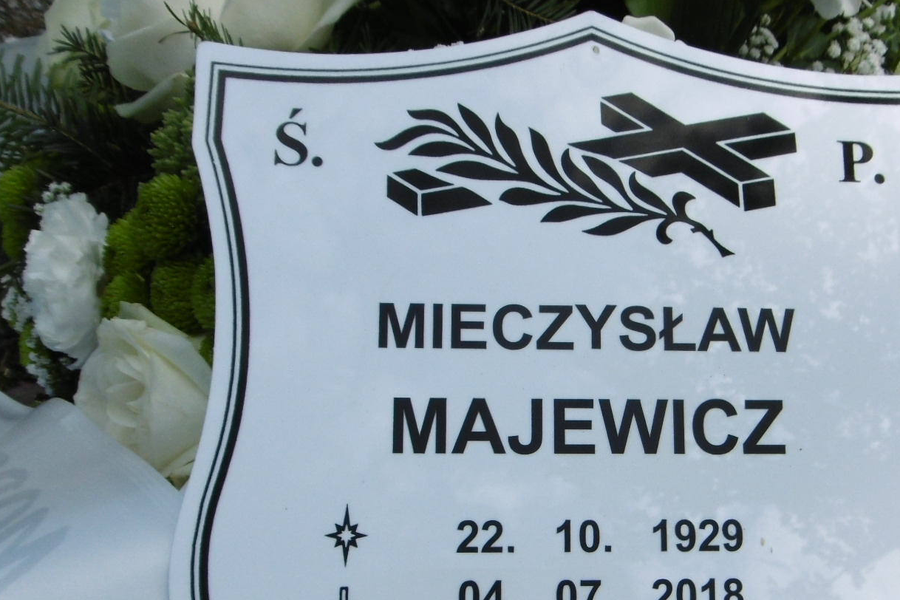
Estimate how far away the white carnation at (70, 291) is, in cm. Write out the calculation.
Edges: (82, 193), (70, 358)
Actual size ≈ 6.3 cm
Apparent size = sqrt((82 - 70)^2 + (358 - 193)^2) = 165 px
Focal length ≈ 1050 px
Distance from the camera = focal length * actual size / apparent size = 1050 * 6.3 / 165 = 40.1 cm
